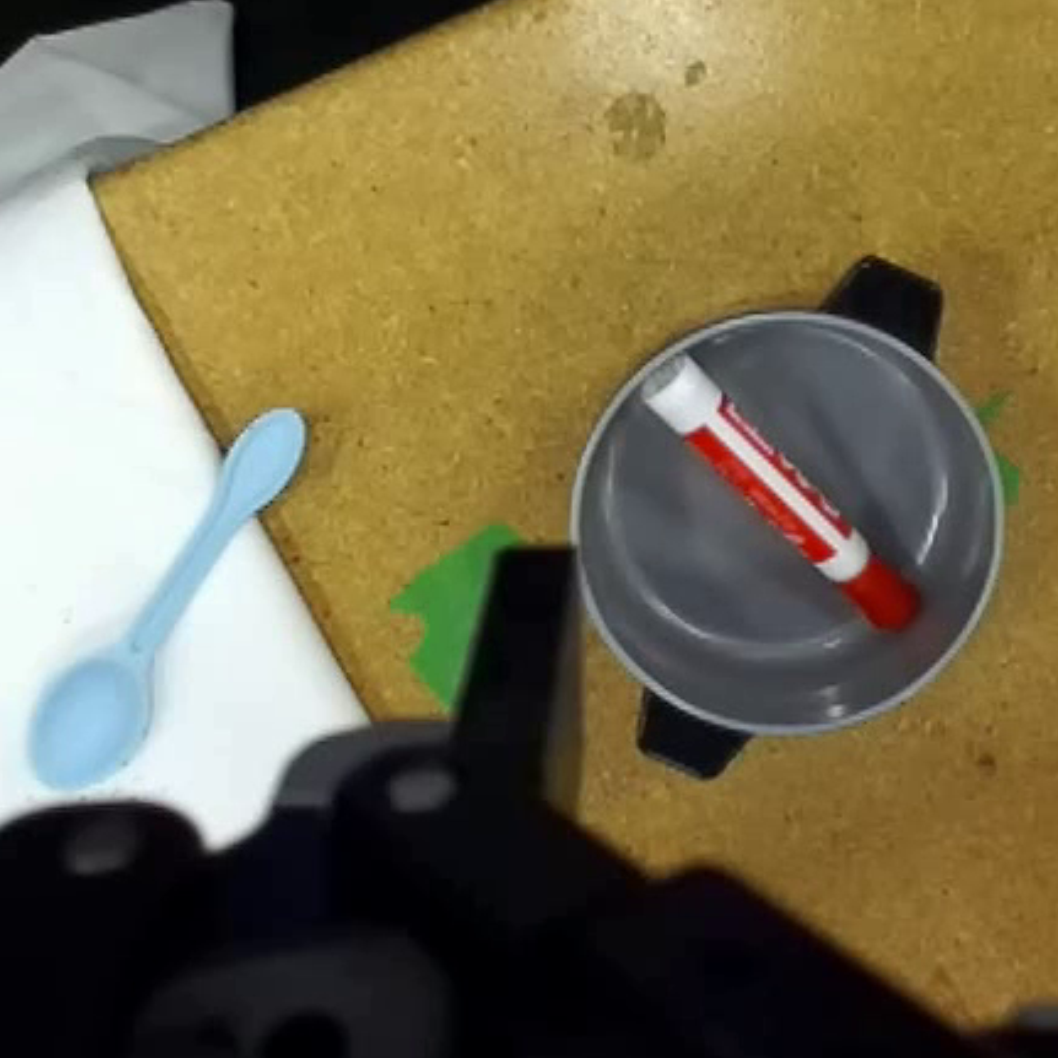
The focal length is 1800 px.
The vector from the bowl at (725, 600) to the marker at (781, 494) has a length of 6.5 cm.
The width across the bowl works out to 13.3 cm.
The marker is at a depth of 52.4 cm.
